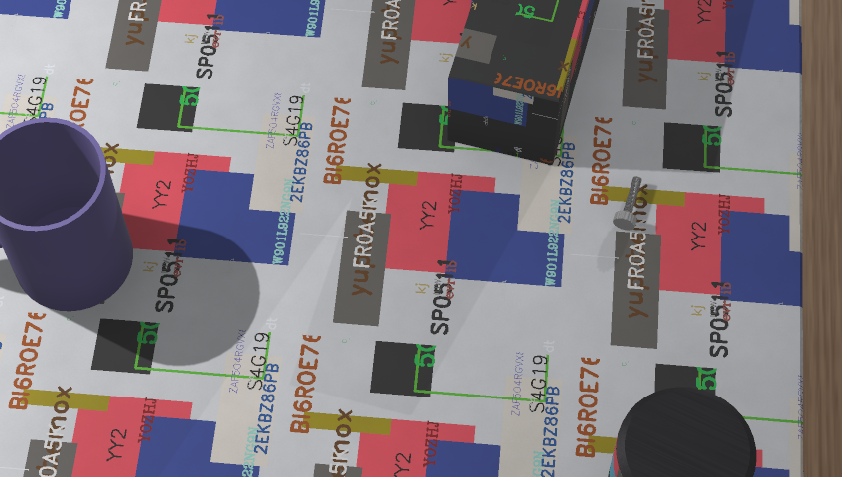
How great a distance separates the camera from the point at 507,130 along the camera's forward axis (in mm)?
1155

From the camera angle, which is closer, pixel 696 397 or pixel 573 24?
pixel 696 397

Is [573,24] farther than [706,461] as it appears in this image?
Yes

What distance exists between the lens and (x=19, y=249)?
1067 millimetres

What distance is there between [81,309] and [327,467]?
0.185m

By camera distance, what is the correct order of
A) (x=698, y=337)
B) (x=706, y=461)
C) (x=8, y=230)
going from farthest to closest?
(x=698, y=337) → (x=8, y=230) → (x=706, y=461)

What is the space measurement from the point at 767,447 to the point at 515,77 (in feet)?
0.877

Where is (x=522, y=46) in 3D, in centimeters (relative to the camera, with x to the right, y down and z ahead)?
(6.2, -11.8, 112.7)

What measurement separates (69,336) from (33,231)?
0.354ft

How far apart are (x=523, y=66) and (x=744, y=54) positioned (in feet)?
0.587

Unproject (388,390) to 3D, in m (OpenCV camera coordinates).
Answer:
(-0.019, 0.091, 1.108)

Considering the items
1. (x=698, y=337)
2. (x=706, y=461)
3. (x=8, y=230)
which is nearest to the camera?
(x=706, y=461)

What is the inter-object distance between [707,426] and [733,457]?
0.021 meters

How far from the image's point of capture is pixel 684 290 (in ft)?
3.729

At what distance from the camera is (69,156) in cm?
110.5

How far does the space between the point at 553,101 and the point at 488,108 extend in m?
0.048

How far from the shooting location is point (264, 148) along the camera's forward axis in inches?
46.66

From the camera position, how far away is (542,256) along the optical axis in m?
1.148

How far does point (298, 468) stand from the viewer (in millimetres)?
1085

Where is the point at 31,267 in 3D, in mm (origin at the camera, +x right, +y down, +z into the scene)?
(-229, 17, 1084)

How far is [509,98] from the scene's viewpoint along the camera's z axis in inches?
44.13

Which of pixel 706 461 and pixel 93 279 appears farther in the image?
pixel 93 279

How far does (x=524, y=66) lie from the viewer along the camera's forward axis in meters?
1.121
